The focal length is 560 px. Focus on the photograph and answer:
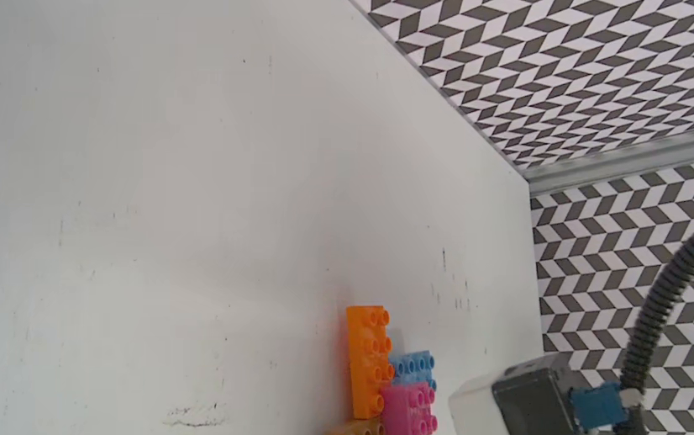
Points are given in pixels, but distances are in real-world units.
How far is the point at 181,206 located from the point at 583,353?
2.329 feet

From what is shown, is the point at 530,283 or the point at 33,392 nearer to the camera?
the point at 33,392

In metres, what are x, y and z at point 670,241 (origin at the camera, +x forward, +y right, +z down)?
(0.786, 0.422, 0.031)

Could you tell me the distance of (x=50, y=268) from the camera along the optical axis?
203mm

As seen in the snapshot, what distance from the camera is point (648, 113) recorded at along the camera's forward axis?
2.340 feet

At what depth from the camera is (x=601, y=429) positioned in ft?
0.70

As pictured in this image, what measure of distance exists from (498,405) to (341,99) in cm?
24.8

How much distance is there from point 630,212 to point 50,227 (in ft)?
2.58

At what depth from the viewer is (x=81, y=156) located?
222 millimetres

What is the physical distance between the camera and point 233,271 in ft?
0.94

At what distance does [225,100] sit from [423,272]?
0.24 metres

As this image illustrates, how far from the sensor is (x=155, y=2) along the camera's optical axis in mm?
272

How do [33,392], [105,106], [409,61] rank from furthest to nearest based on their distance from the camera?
[409,61]
[105,106]
[33,392]

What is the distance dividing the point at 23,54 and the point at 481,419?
0.22 meters

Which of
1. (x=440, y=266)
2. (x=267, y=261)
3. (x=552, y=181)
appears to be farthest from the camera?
(x=552, y=181)

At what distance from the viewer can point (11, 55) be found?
20.3cm

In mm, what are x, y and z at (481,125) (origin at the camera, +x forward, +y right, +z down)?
(713, 163, -103)

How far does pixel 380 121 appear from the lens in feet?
1.50

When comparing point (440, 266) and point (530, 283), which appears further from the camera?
point (530, 283)

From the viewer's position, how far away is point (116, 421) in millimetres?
216

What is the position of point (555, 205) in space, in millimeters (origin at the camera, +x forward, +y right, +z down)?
(865, 304, -14)

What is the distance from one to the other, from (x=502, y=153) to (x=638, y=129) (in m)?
0.17

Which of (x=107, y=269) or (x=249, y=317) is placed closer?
(x=107, y=269)
